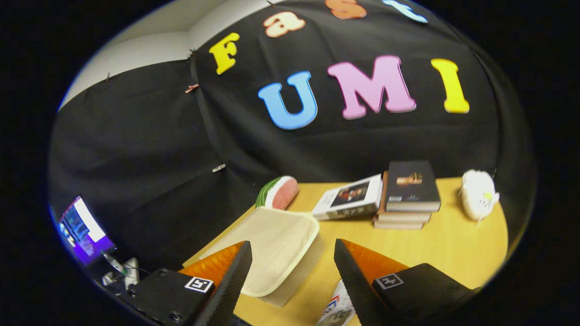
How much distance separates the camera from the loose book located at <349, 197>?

540mm.

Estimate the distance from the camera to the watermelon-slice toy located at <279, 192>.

704mm.

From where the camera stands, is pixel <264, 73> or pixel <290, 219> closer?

Pixel <290, 219>.

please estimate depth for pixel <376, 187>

493mm.

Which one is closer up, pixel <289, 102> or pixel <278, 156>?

Pixel <289, 102>.

